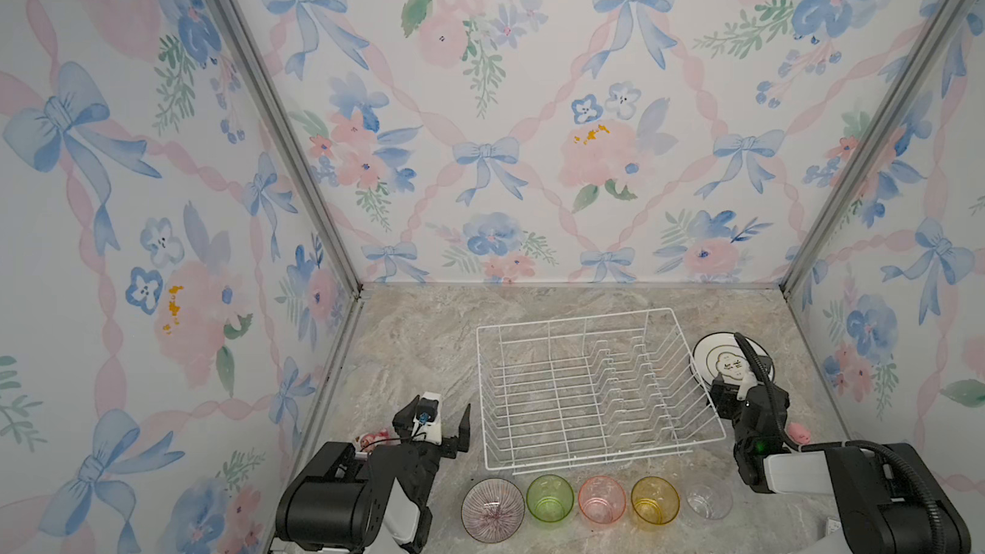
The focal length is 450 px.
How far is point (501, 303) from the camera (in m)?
1.196
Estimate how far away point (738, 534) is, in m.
0.834
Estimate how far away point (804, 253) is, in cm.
116.1
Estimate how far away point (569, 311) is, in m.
1.177
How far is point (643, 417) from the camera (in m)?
0.981
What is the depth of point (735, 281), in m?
1.267
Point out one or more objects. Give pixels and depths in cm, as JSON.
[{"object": "pink plastic cup", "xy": [602, 500], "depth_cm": 86.3}, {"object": "yellow plastic cup", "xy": [655, 500], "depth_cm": 85.8}, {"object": "clear glass cup", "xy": [704, 502], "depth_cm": 86.6}, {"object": "green plastic cup", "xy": [550, 497], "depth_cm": 86.3}]
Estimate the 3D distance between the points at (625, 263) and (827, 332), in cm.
51.9
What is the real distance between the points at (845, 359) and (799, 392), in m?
0.136
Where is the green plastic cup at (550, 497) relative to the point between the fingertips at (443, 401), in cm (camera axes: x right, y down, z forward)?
20.9, 18.0, -2.3
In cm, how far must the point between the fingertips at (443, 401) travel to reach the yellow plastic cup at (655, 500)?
44.7
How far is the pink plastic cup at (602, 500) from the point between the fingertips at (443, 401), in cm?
35.9
